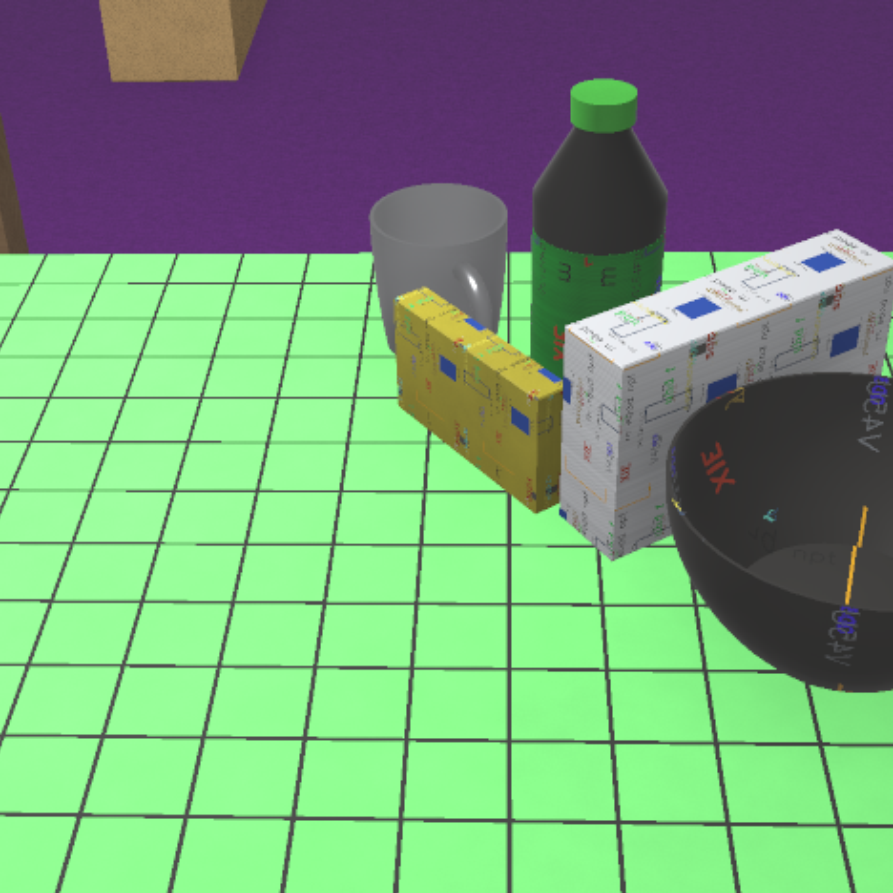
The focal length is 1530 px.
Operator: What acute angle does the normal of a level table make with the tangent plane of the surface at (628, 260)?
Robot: 0°
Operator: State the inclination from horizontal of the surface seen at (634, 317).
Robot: 0°
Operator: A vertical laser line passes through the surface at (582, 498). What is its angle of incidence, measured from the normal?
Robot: 90°
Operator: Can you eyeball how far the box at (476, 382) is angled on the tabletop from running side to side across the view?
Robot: 54°
